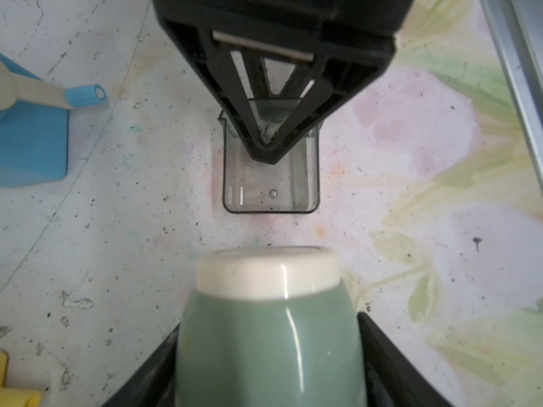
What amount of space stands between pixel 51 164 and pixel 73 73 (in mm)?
70

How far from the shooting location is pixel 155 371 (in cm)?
6.8

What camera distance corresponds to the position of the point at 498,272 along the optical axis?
129mm

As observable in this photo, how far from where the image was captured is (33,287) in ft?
0.488

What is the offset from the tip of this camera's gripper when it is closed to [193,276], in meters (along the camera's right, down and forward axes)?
(-0.050, -0.006, 0.045)

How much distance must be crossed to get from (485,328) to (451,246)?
4.4cm

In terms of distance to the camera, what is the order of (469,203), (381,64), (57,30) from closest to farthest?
1. (381,64)
2. (469,203)
3. (57,30)

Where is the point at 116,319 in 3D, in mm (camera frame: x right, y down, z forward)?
(-94, 66, 142)

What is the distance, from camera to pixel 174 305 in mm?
141

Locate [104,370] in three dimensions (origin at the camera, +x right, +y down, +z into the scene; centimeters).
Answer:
(-9.9, 9.2, 13.9)

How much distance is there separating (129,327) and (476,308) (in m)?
0.202

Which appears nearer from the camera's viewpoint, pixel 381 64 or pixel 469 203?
pixel 381 64

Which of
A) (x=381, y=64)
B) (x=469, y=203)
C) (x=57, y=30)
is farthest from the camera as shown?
(x=57, y=30)

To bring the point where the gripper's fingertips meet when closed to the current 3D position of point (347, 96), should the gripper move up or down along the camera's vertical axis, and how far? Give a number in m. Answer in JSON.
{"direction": "up", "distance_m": 0.081}

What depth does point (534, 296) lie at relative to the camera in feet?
0.415

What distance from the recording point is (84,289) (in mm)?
146

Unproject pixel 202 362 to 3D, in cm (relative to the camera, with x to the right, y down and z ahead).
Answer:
(-1.9, 4.0, 6.4)

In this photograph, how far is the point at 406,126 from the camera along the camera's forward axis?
0.470 feet

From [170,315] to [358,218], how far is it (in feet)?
0.414

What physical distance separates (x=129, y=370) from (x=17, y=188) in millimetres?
136

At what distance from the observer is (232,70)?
81 millimetres

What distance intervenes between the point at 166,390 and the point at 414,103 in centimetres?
18.5

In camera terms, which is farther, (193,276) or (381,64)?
(193,276)

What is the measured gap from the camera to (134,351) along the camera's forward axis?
0.139 metres

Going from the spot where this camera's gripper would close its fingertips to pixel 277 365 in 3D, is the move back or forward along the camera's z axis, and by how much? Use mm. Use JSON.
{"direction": "back", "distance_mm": 37}

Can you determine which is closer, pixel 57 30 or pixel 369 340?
pixel 369 340

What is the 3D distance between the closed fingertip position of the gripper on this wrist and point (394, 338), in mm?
79
